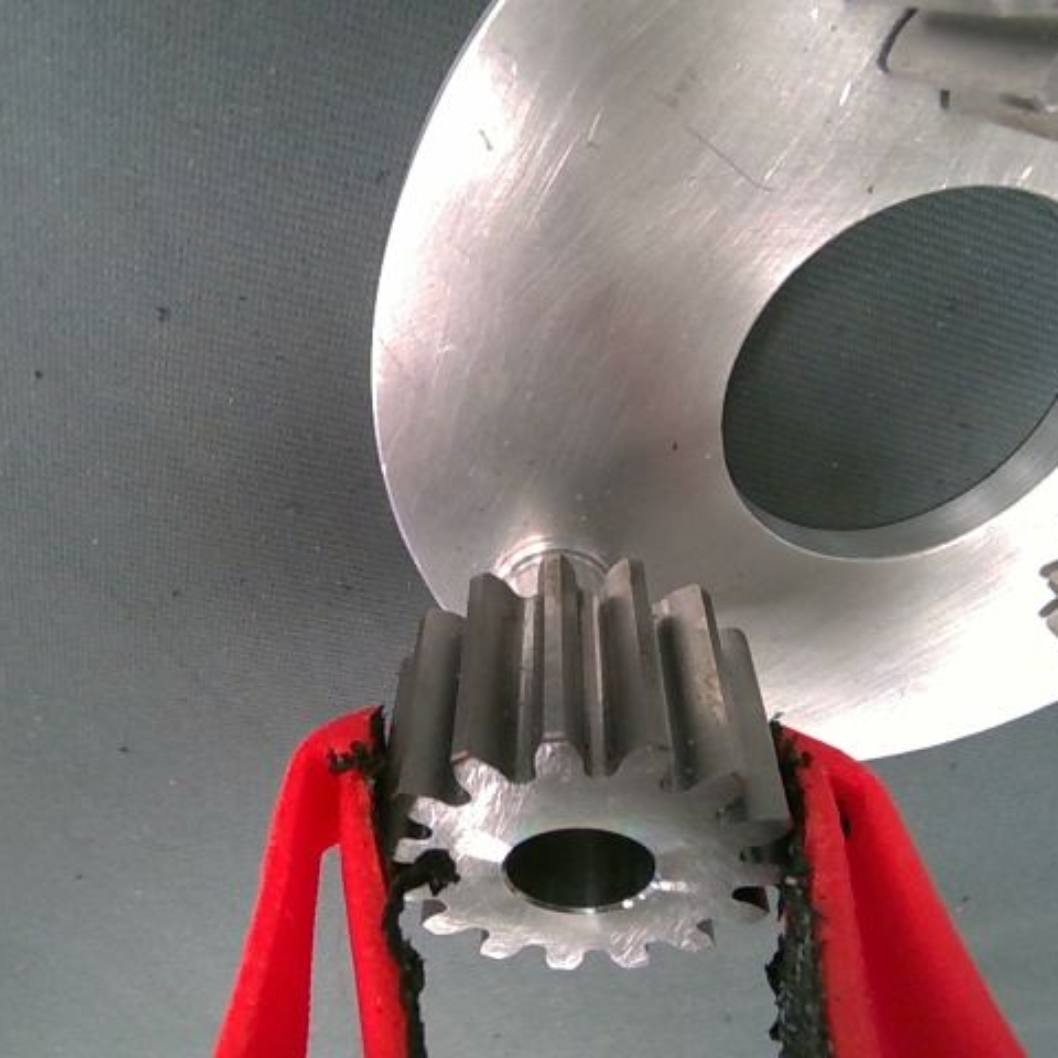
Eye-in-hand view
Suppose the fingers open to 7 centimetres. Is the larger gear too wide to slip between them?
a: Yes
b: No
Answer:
b
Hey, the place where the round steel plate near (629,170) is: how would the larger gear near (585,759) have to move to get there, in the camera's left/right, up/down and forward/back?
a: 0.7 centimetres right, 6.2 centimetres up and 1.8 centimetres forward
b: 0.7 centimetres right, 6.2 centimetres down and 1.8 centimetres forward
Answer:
a
